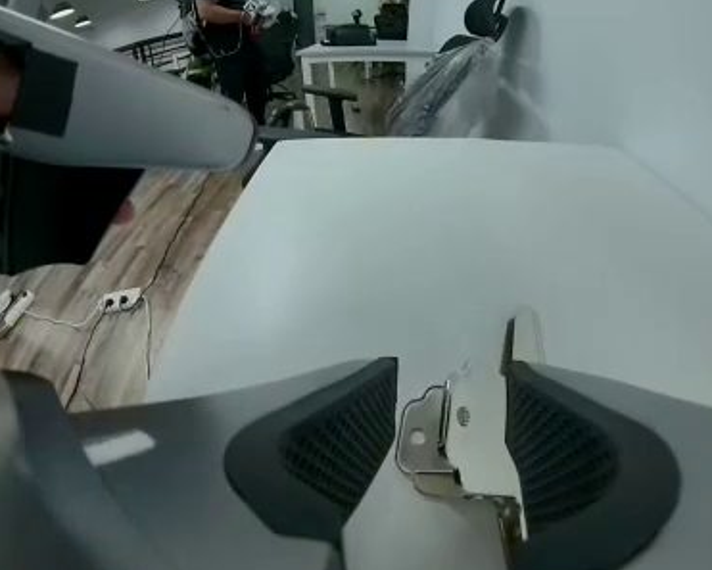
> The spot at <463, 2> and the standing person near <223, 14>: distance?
64.1 inches
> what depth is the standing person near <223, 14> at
58.8 inches
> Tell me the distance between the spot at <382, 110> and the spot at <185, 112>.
135.1 inches
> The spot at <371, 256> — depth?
9.8 inches
